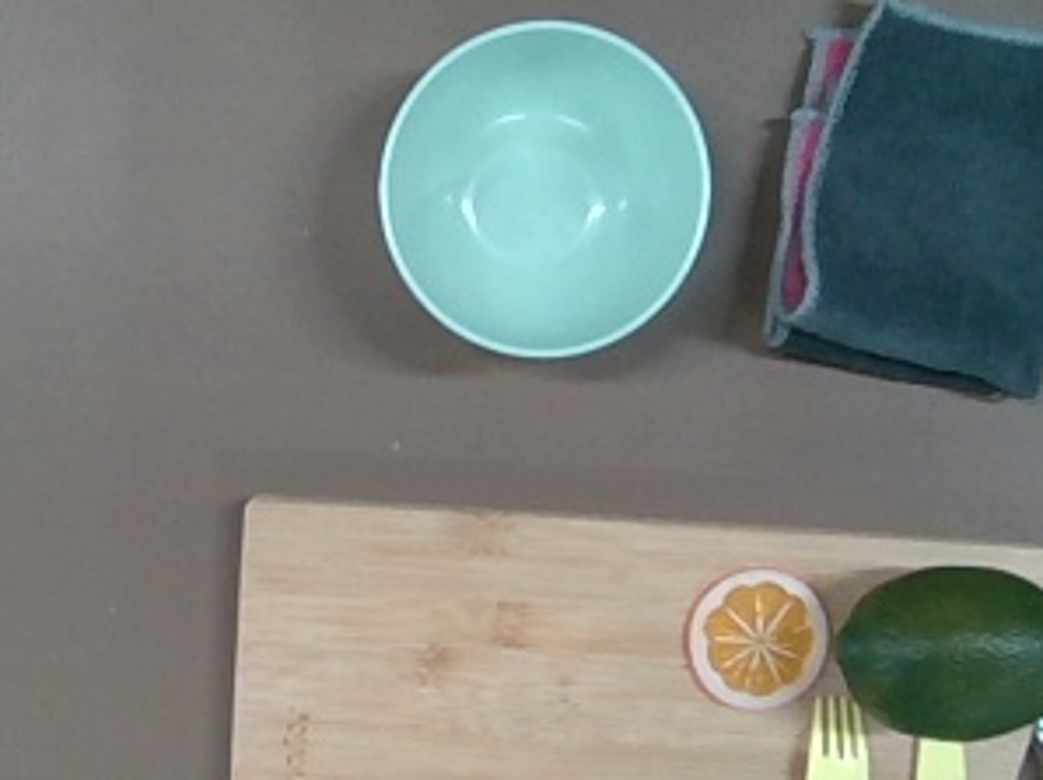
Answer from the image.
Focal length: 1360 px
Gust hitting the grey cloth at 946,190 on its centre-facing side: would it move right or left in the photo?

right

Would someone who claims the grey cloth at 946,190 lies right of the image centre be mistaken?

no

